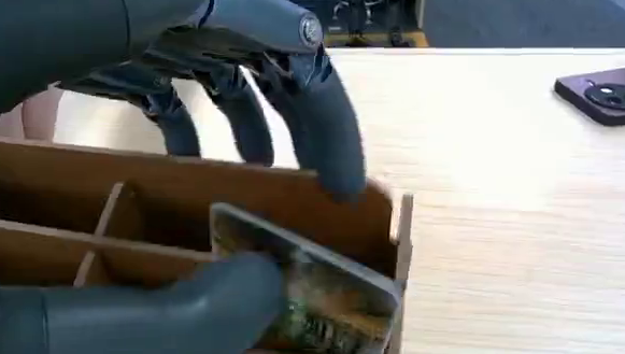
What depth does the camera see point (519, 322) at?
~26.4 cm
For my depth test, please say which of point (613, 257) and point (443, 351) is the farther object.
point (613, 257)
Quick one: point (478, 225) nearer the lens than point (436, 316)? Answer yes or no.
no
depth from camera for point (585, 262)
~29.7 cm
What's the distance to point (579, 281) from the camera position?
~28.5 cm
